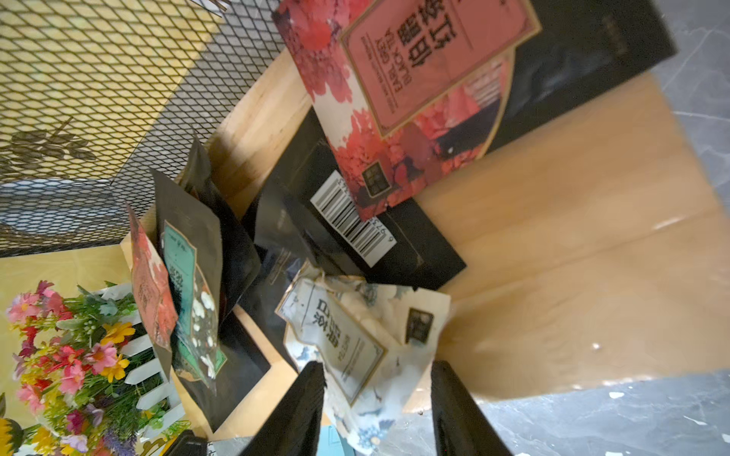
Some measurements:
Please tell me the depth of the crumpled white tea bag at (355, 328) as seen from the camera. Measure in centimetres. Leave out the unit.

8.8

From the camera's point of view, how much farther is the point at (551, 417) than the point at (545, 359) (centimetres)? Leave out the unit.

15.5

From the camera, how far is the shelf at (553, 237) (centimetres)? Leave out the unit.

7.7

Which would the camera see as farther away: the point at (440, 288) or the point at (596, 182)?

point at (440, 288)

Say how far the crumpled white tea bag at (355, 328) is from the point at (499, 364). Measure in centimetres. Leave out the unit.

5.1

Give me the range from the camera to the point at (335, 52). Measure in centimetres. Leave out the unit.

9.2

